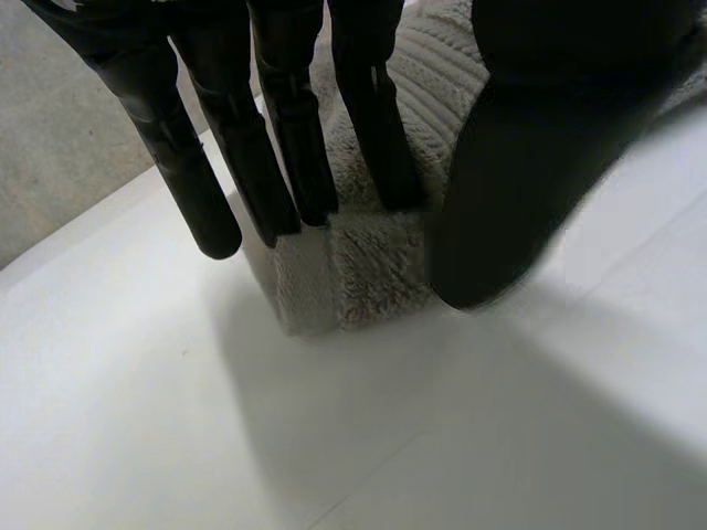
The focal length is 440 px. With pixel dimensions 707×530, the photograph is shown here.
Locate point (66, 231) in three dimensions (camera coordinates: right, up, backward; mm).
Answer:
(-341, 44, -510)

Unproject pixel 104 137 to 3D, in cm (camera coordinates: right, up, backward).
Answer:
(-29.9, 15.7, -51.4)

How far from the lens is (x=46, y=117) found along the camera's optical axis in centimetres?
48.4

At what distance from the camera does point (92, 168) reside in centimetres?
52.0

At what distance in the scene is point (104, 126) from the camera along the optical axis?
0.51 meters

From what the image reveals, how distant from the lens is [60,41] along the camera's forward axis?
464mm

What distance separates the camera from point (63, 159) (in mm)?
504

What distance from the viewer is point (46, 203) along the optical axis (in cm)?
51.4

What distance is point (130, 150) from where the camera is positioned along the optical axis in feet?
1.74

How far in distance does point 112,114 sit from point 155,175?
0.276 feet

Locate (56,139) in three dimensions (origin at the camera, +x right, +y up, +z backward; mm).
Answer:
(-343, 149, -495)

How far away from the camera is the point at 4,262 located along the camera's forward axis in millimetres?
512

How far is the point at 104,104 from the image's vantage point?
50.1 cm
